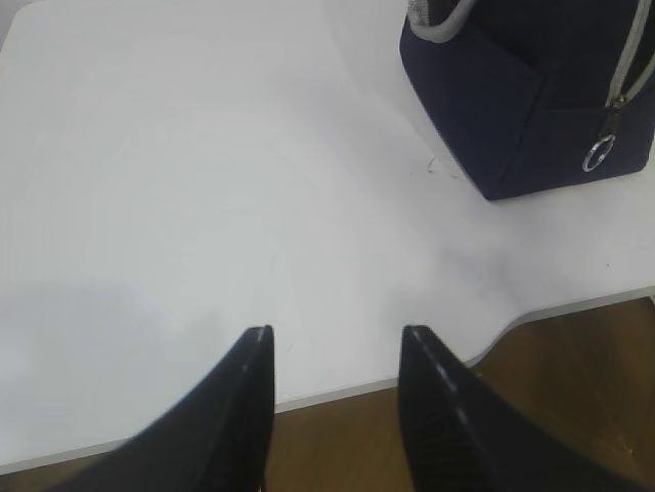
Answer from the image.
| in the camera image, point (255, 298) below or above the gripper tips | above |
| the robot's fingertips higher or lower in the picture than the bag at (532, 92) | lower |
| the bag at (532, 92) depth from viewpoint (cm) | 32.2 |
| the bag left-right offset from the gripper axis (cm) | right by 12.6 |
